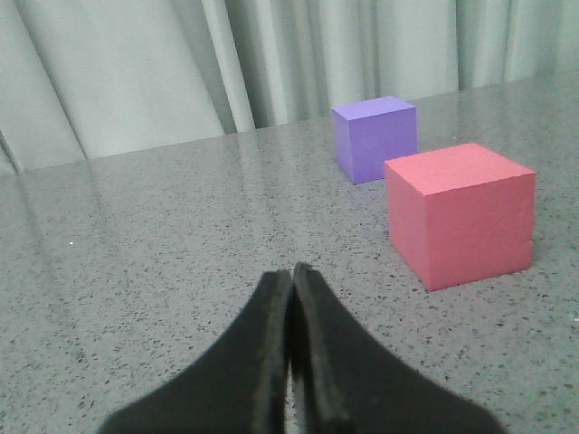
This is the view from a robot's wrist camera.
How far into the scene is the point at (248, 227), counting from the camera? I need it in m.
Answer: roughly 0.352 m
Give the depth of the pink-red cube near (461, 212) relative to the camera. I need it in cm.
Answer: roughly 22.7 cm
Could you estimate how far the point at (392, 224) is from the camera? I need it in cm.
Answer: roughly 28.5 cm
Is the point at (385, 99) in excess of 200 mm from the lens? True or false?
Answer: true
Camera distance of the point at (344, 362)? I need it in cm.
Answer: roughly 7.1 cm
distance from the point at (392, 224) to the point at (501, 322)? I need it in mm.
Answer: roughly 90 mm
